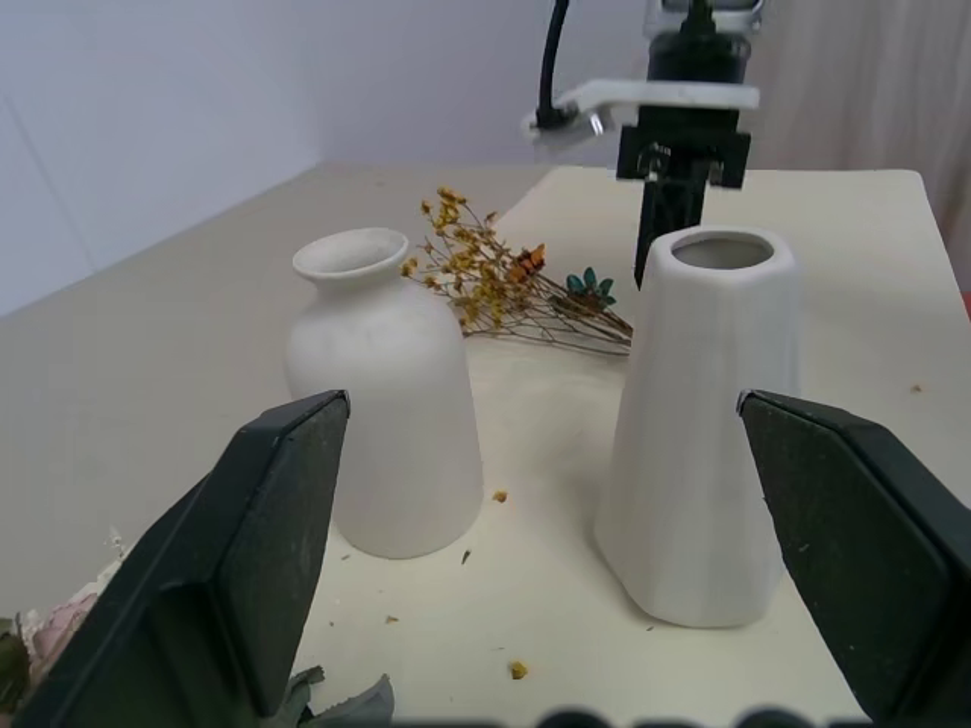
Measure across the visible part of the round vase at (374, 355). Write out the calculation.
True span ≈ 14.5 cm
Edges: (343, 232), (424, 555)
Span in the image = √((424 − 343)² + (555 − 232)²) = 333 px
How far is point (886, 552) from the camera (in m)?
0.067
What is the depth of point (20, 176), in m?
0.541
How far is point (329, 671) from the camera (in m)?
0.228
